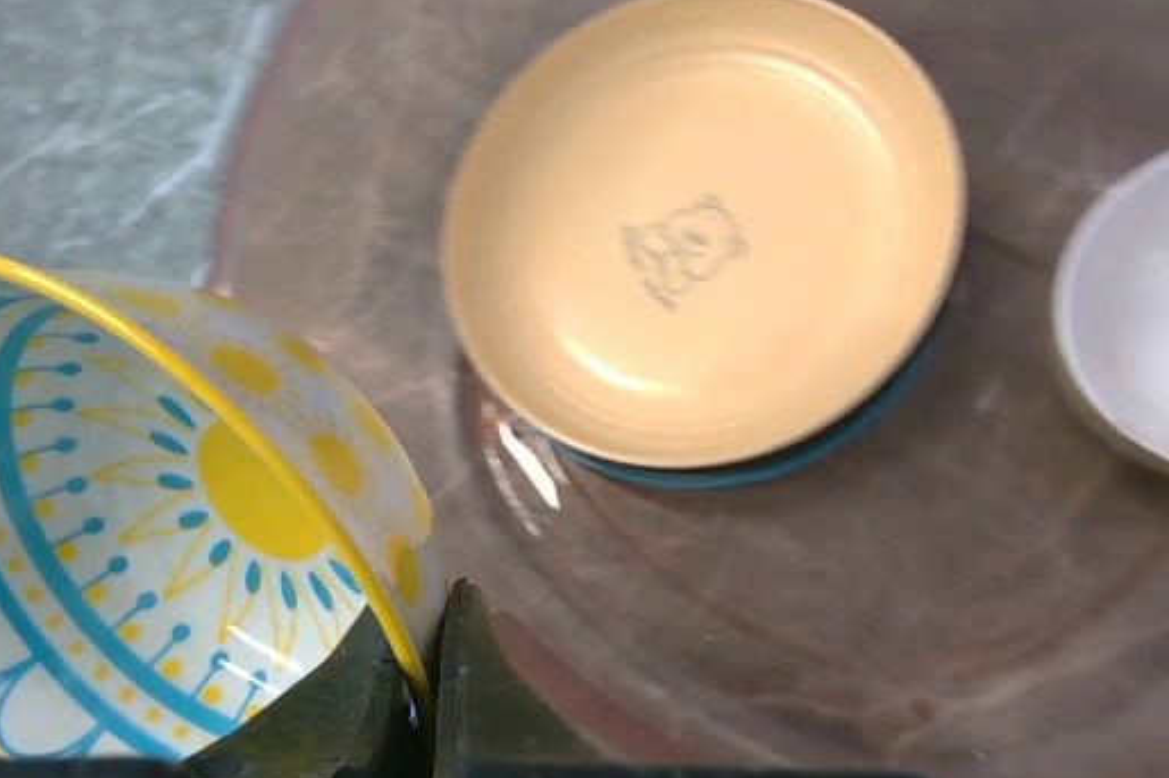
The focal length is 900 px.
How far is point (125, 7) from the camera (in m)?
0.55
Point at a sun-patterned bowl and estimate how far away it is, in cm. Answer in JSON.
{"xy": [119, 509], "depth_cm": 17.9}
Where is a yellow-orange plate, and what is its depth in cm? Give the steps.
Position in the image: (704, 216)
Edges: (446, 225), (961, 225)
Apparent size = 961 - 446 = 515 px
Physical size ≈ 19.9 cm
Distance = focal length × physical size / apparent size = 900 × 19.9 / 515 = 34.8 cm
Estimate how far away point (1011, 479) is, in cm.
35.5
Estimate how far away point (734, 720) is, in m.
0.38
